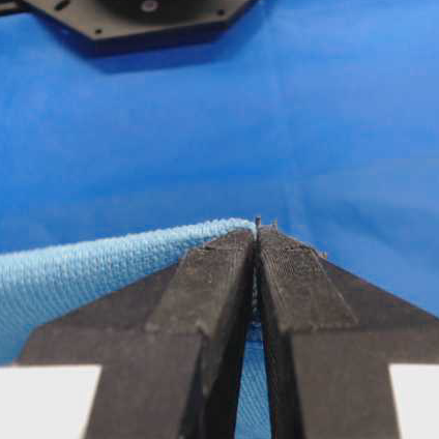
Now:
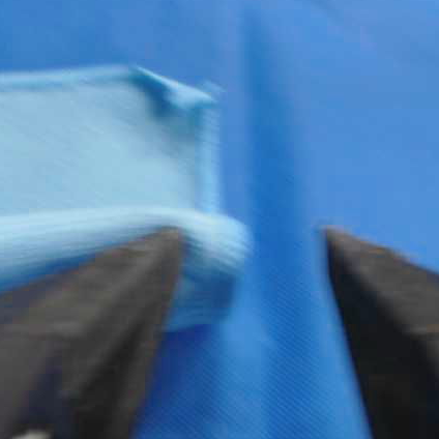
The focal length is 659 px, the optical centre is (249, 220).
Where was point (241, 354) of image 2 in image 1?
out of view
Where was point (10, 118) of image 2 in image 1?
hidden
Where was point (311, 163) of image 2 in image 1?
hidden
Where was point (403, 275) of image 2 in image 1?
on the gripper
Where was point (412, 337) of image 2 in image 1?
on the gripper
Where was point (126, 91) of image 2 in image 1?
hidden
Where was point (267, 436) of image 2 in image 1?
out of view
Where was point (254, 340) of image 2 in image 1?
out of view
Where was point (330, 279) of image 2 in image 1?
on the gripper
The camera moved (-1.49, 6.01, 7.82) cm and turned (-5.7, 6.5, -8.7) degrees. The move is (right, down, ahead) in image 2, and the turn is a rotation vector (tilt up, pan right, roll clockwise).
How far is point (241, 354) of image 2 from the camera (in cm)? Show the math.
Match in image 1: out of view, so can't triangulate
Estimated depth ≈ 20.6 cm
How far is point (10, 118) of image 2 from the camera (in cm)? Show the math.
Match in image 1: hidden, so can't triangulate
Estimated depth ≈ 22.7 cm
